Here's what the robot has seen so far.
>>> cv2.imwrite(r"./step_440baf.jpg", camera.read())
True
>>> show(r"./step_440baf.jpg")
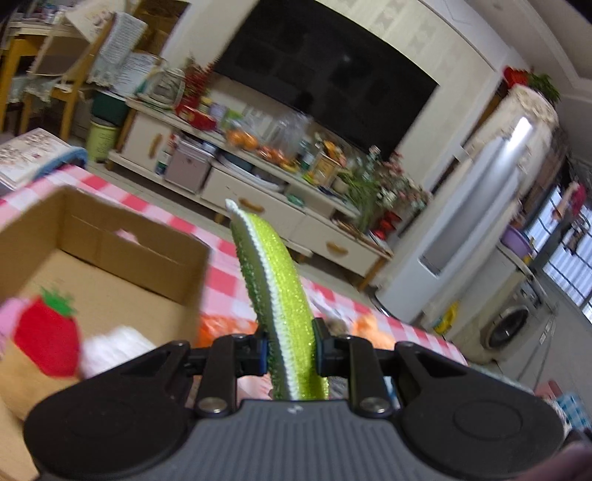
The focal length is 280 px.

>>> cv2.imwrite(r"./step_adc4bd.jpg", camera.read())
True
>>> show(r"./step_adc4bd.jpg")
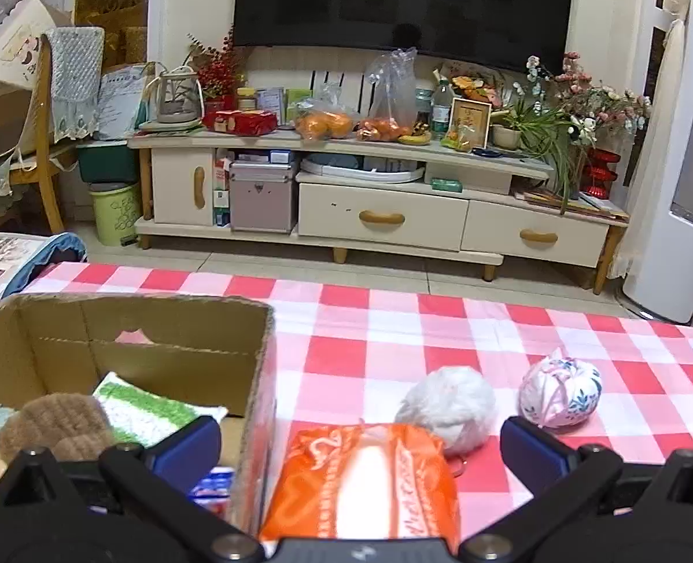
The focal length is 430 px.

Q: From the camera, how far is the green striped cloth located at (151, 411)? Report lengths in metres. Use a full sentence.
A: From where the picture was taken, the green striped cloth located at (151, 411) is about 0.23 metres away.
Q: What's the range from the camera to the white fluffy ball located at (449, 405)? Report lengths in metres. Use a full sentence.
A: The depth of the white fluffy ball located at (449, 405) is 0.26 metres.
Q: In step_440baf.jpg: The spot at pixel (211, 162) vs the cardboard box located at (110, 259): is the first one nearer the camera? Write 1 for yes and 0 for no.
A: 0
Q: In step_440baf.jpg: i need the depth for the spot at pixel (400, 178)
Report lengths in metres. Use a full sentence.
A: The camera is separated from the spot at pixel (400, 178) by 1.50 metres.
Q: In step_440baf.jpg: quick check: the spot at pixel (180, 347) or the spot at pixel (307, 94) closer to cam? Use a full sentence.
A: Weighing the spot at pixel (180, 347) against the spot at pixel (307, 94) for camera distance, the nearer is the spot at pixel (180, 347).
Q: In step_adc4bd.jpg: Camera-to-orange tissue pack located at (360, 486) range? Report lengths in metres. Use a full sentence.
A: In camera coordinates, the orange tissue pack located at (360, 486) has a depth of 0.17 metres.
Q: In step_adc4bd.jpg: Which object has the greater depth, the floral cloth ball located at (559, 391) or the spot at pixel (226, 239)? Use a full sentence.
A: Out of the floral cloth ball located at (559, 391) and the spot at pixel (226, 239), the one further from the camera is the spot at pixel (226, 239).
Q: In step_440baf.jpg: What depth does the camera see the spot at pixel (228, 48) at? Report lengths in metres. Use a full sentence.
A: Relative to the camera, the spot at pixel (228, 48) sits at a depth of 1.12 metres.
